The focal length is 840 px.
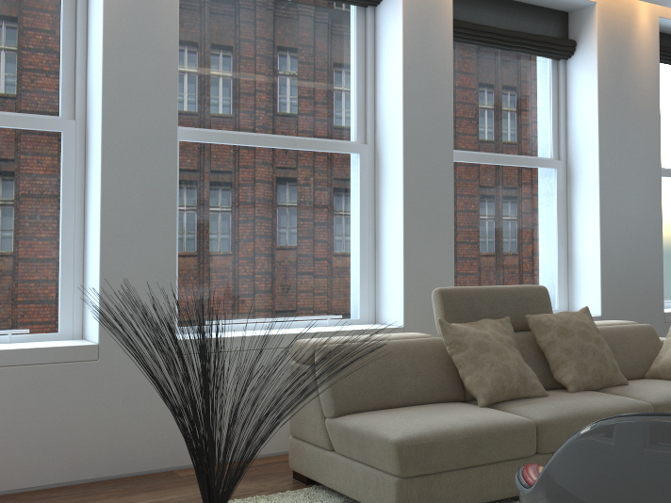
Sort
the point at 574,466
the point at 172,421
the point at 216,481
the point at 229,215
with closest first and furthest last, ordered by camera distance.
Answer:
1. the point at 574,466
2. the point at 216,481
3. the point at 172,421
4. the point at 229,215

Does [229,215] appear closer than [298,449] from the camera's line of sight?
No

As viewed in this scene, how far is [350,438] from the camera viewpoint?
3709 mm

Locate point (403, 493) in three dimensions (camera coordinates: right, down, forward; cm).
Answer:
(28, 97, 341)

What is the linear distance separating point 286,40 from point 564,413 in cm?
282

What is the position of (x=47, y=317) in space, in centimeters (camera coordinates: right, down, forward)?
(-150, 34, 447)

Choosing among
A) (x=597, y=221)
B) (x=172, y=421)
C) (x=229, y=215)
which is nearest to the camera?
(x=172, y=421)

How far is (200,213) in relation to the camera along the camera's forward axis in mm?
4886

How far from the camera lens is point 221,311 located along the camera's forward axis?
4948 mm

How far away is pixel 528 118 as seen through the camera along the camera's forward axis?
6.19 meters

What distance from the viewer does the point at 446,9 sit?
5360 millimetres

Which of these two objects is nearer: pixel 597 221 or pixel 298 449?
pixel 298 449

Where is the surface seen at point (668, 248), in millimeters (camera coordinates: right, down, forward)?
(2807, -26, 6913)

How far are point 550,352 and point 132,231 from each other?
2.29 m

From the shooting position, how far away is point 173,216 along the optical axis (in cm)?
446

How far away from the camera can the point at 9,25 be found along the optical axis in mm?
4415

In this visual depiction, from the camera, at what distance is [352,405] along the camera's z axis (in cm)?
389

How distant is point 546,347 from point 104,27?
2.85 metres

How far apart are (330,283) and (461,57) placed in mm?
1925

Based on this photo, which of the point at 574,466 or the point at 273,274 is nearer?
the point at 574,466

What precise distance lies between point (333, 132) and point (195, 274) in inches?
50.9

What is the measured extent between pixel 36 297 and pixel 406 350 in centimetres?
194

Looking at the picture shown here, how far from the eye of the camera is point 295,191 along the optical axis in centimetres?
519
